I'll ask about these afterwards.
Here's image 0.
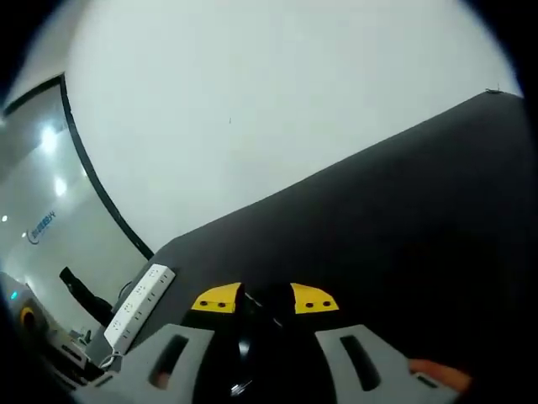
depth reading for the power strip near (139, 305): 0.203 m
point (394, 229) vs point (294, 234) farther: point (294, 234)
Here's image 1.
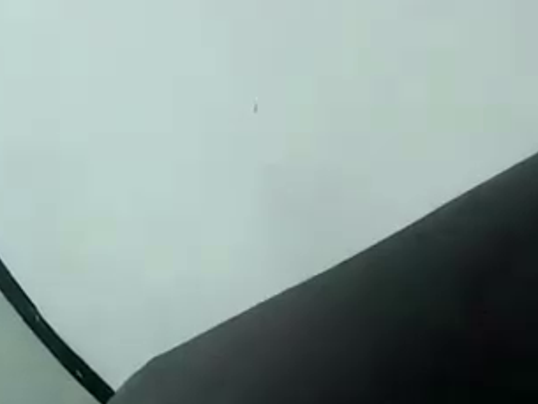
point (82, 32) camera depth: 0.383 m
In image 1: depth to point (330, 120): 0.307 m
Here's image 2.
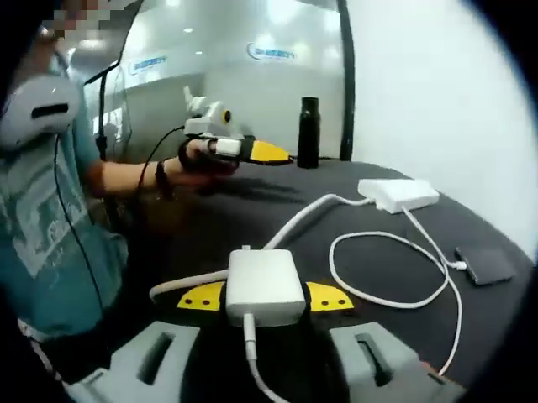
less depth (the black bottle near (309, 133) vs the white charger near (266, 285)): the white charger
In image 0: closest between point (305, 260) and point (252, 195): point (305, 260)
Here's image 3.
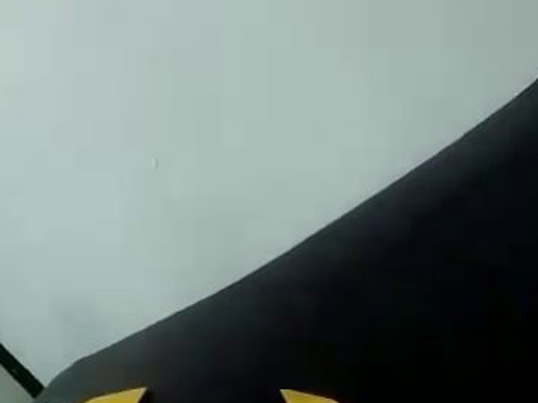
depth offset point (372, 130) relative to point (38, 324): -0.235 m
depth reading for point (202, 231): 0.369 m
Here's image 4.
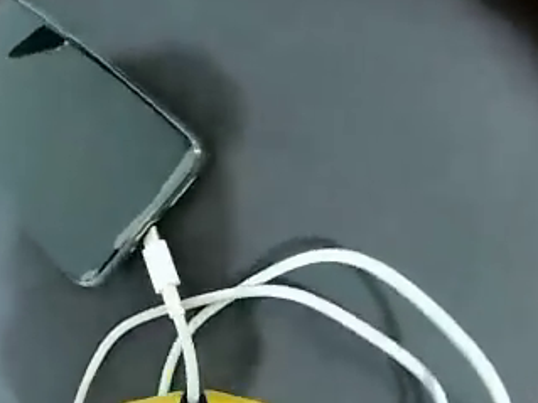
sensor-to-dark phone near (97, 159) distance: 0.137 m
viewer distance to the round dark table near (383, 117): 0.128 m
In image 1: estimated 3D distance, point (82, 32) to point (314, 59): 0.298 m
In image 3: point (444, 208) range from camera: 0.204 m
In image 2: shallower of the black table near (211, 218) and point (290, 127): the black table near (211, 218)
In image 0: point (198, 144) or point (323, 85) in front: point (323, 85)
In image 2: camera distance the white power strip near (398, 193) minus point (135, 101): -0.365 m
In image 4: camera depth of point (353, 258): 0.120 m
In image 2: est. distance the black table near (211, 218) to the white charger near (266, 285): 0.155 m
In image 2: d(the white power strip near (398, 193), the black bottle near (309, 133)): 0.311 m
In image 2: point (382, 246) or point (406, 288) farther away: point (382, 246)
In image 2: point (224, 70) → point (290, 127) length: 0.448 m
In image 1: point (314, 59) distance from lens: 0.290 m
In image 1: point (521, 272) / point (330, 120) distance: 0.201 m
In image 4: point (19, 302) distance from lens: 0.139 m
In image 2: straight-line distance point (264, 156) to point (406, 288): 0.214 m
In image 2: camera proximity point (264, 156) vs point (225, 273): point (225, 273)
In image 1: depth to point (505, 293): 0.142 m
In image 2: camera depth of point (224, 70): 0.672 m
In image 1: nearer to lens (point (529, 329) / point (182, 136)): point (529, 329)
